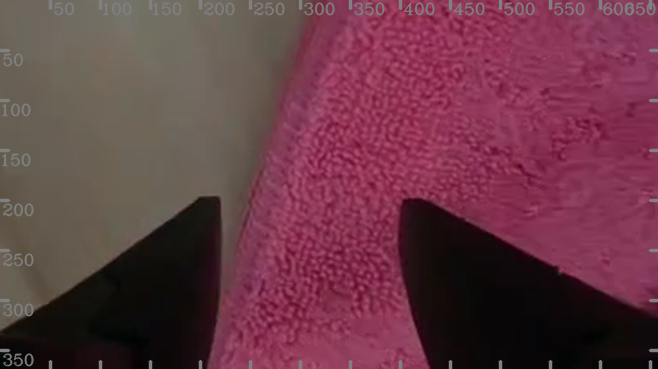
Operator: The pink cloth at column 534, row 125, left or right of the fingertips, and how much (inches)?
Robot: right: 1.9
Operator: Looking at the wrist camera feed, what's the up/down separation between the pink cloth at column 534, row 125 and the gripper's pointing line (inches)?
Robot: up: 0.5
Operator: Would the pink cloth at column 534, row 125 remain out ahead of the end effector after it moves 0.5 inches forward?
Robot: yes
